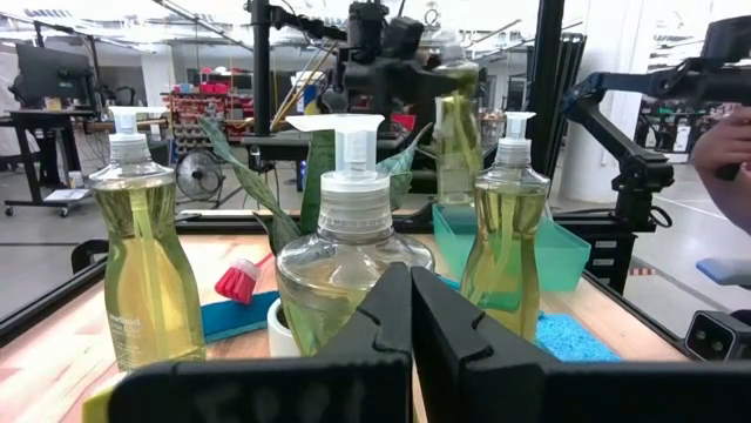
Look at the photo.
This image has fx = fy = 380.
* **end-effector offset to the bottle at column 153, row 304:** left by 0.20 meters, then down by 0.13 meters, then forward by 0.18 meters
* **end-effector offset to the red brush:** left by 0.18 meters, then down by 0.18 meters, then forward by 0.30 meters
